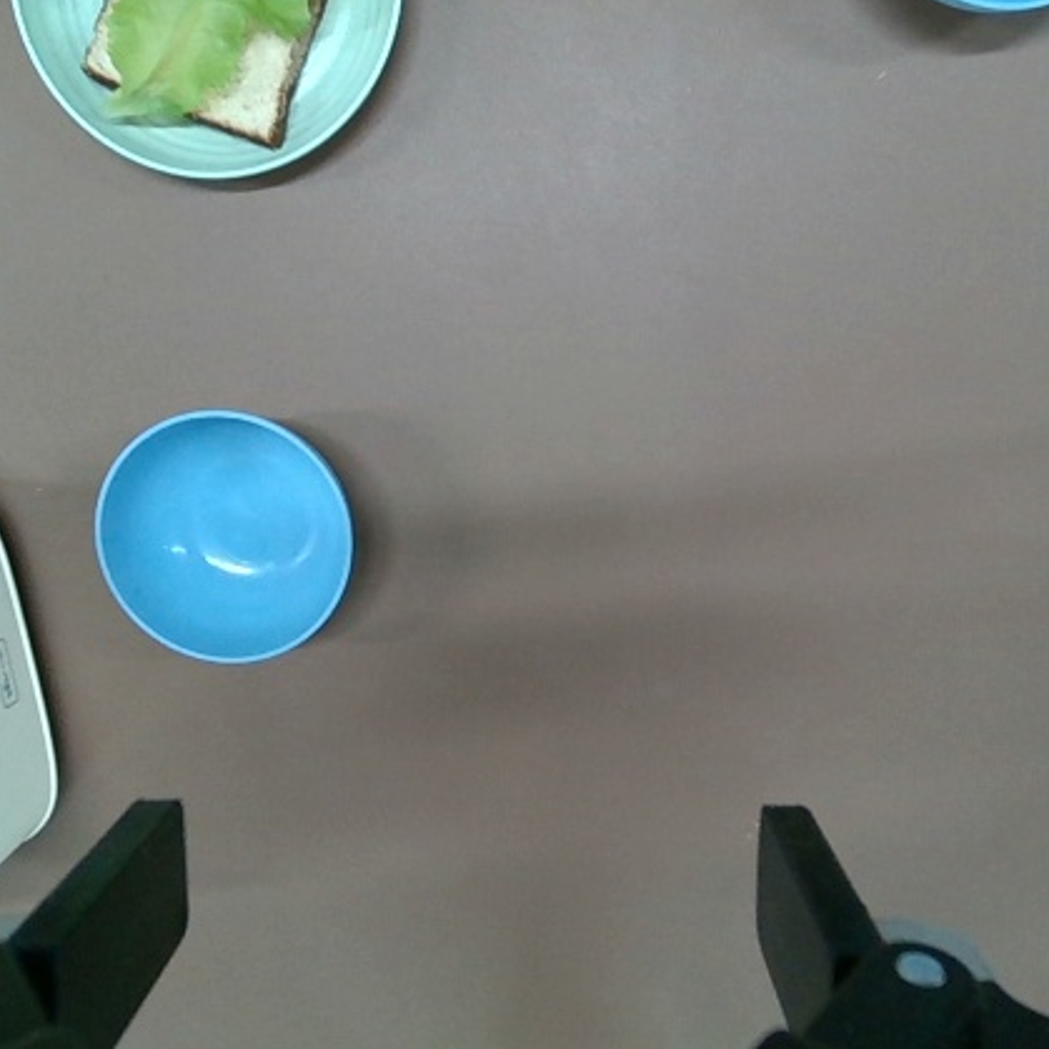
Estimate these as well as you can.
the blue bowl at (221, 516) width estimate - 13.3 cm
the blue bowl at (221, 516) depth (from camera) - 54.4 cm
